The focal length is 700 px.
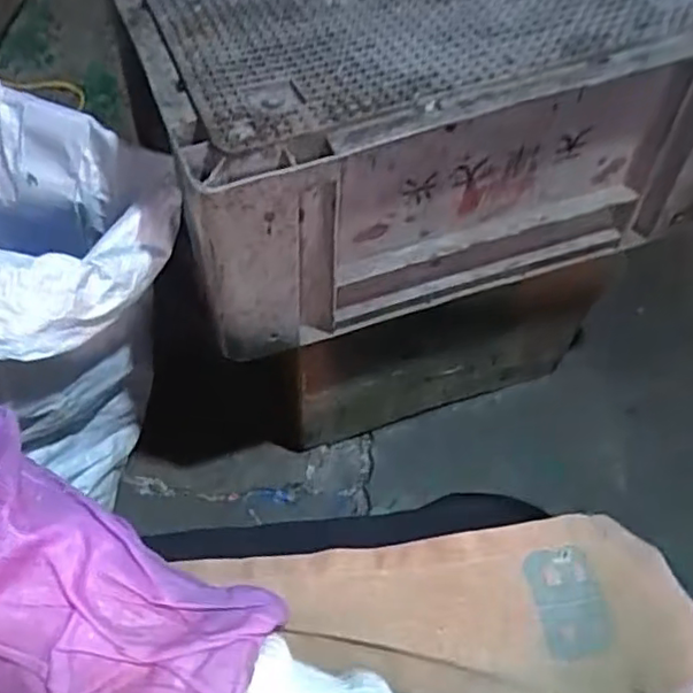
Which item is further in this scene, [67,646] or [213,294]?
[213,294]

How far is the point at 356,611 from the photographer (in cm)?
29.8

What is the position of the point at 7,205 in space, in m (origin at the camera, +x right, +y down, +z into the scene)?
(-0.375, -0.157, 0.739)

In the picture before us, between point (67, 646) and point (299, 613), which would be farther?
point (299, 613)

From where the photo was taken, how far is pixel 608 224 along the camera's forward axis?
664mm

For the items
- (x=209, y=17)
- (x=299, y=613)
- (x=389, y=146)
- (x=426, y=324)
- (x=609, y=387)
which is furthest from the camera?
(x=609, y=387)

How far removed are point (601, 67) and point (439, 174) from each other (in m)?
0.124

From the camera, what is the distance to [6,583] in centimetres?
23.6

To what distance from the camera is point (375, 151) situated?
0.507 metres

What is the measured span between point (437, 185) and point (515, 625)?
35.7 cm

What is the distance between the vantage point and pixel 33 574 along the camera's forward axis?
0.792ft

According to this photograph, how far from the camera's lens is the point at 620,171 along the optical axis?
636 millimetres

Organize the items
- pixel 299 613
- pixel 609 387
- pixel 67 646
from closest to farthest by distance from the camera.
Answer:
pixel 67 646
pixel 299 613
pixel 609 387

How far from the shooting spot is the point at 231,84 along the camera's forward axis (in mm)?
525

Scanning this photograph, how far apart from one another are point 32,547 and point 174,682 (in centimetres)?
7.1

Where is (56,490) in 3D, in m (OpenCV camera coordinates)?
(-0.121, 0.060, 0.276)

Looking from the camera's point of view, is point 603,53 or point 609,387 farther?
point 609,387

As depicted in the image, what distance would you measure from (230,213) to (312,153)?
0.067 metres

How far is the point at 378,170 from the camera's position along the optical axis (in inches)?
20.74

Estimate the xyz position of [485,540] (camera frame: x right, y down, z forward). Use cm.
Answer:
(5.8, 8.4, 31.0)

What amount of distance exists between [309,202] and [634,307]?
59.3 cm

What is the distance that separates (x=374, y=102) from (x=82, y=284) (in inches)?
9.83

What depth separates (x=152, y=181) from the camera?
63.4cm
